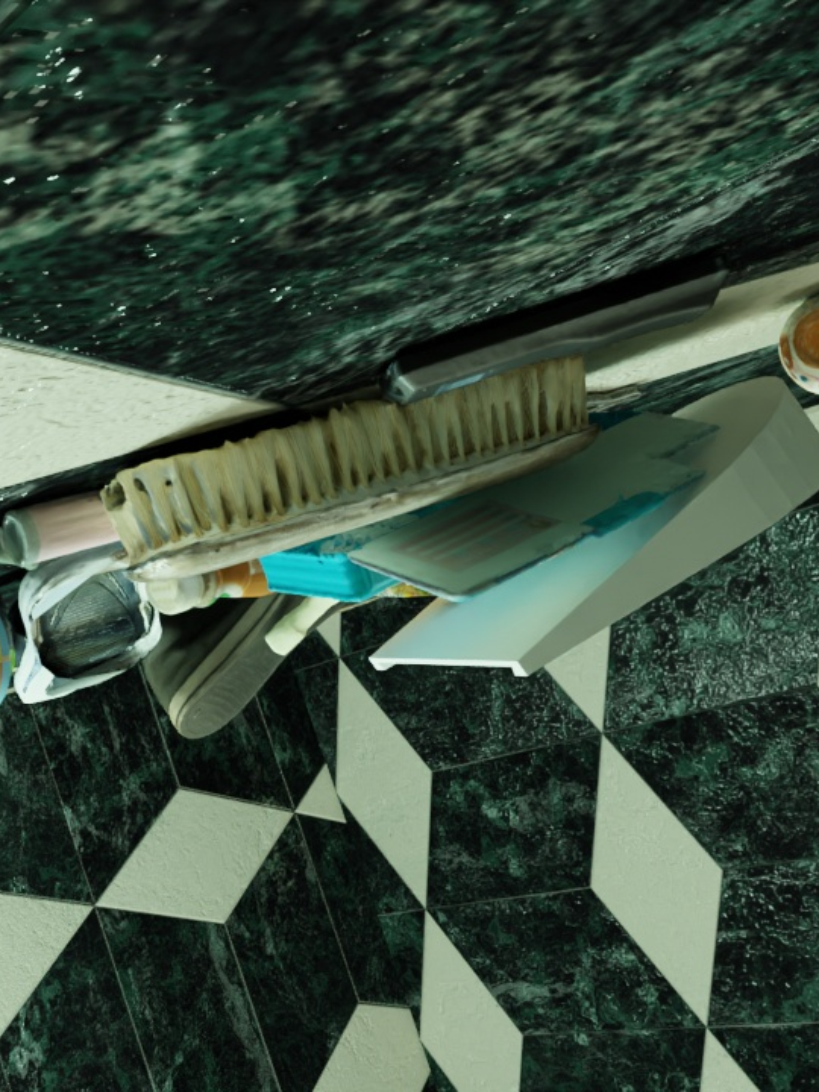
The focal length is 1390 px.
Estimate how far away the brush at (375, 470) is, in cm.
66.9
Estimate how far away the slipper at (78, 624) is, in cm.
93.3
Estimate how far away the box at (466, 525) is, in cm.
75.0
